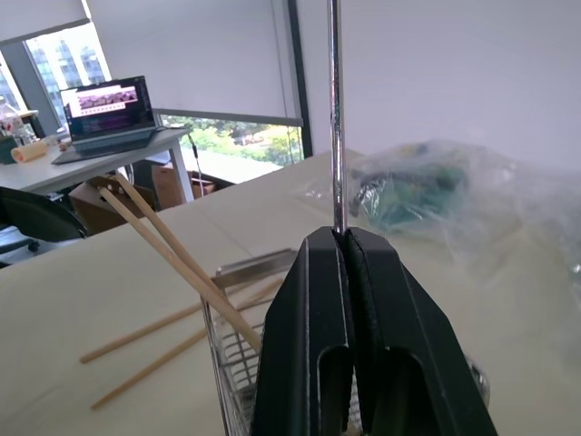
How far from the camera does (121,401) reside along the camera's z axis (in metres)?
0.32

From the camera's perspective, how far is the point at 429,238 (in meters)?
0.46

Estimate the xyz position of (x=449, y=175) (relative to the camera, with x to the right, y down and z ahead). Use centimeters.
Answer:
(23.9, -6.2, 52.1)

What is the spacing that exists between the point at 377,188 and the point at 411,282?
1.445ft

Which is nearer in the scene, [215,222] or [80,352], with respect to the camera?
[80,352]

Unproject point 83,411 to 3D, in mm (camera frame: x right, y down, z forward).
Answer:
(-180, 172, 315)

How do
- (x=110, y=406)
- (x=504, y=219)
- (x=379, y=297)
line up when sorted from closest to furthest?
(x=379, y=297), (x=110, y=406), (x=504, y=219)

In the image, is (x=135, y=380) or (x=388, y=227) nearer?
(x=135, y=380)

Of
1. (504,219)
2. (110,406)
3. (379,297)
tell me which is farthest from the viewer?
(504,219)

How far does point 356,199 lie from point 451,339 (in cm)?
45.5

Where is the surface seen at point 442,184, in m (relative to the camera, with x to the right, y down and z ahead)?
(0.222, -0.047, 0.508)

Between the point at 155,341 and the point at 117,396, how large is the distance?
0.207 ft

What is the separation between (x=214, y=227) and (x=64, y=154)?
0.93 meters

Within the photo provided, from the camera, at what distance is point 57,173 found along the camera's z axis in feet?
3.48

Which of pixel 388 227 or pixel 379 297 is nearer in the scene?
pixel 379 297

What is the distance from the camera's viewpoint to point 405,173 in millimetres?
509

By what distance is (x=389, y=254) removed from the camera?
0.08 m

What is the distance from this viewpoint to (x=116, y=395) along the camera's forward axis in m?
0.32

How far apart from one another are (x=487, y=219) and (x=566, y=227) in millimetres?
82

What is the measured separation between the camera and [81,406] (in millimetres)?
320

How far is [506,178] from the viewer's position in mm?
514

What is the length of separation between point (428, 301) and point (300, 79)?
1.13m

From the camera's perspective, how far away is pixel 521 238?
0.43 meters
